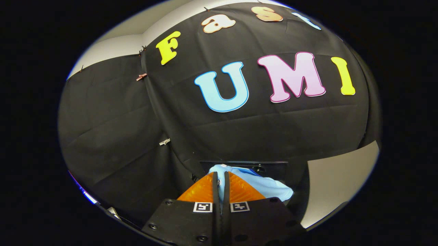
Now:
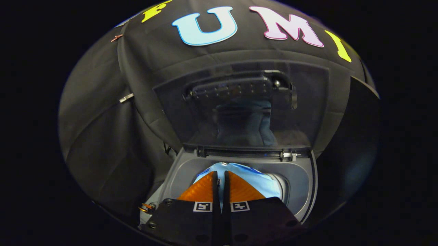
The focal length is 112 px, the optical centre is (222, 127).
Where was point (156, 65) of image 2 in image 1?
[188, 122]
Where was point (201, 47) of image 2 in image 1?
[222, 113]
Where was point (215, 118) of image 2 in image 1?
hidden
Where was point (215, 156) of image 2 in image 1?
hidden
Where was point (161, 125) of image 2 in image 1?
[192, 163]
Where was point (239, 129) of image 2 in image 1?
hidden
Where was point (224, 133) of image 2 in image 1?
hidden
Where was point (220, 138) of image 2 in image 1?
hidden
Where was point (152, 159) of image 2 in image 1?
[181, 187]
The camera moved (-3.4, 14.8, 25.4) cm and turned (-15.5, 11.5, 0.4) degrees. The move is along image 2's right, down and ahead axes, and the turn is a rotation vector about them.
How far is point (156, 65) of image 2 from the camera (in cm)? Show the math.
Match in image 1: (188, 122)
Lens distortion: too large to triangulate
Depth by eye ≈ 46.0 cm
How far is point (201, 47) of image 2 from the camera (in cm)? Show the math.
Match in image 1: (222, 113)
Lens distortion: too large to triangulate
Depth by eye ≈ 39.1 cm
